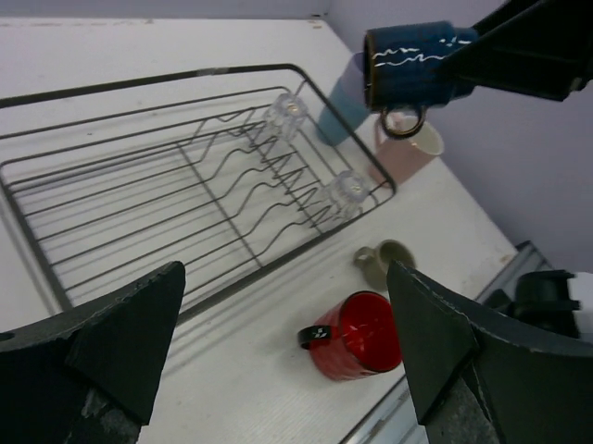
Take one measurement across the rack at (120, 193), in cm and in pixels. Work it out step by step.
Real size ~ 28.5 cm
Opposite edges: (180, 72), (215, 303)
Apparent size = sqrt((215 - 180)**2 + (303 - 72)**2) = 234 px
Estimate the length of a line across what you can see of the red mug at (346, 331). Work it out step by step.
Real size ~ 8.1 cm
Opposite edges: (339, 304), (358, 377)
Apparent size = sqrt((358 - 339)**2 + (377 - 304)**2) = 75 px
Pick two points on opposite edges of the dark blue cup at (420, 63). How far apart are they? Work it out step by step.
Real size ~ 6.8 cm
Opposite edges: (418, 24), (424, 119)
Apparent size = sqrt((424 - 418)**2 + (119 - 24)**2) = 95 px
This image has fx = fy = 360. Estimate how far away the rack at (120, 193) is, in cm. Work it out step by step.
Distance from the camera = focal length * real size / apparent size = 360 * 28.5 / 234 = 43.8 cm
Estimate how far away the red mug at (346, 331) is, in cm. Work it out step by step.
Distance from the camera = focal length * real size / apparent size = 360 * 8.1 / 75 = 38.9 cm
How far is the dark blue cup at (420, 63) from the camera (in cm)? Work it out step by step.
Distance from the camera = focal length * real size / apparent size = 360 * 6.8 / 95 = 25.8 cm
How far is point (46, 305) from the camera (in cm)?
34.7
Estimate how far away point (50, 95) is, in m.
0.344
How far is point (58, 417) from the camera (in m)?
0.078
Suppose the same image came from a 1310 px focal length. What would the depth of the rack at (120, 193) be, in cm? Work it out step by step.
Distance from the camera = focal length * real size / apparent size = 1310 * 28.5 / 234 = 159.6 cm
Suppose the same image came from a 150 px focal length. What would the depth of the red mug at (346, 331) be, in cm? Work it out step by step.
Distance from the camera = focal length * real size / apparent size = 150 * 8.1 / 75 = 16.2 cm
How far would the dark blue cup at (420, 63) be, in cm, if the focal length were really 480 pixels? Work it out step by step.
Distance from the camera = focal length * real size / apparent size = 480 * 6.8 / 95 = 34.4 cm
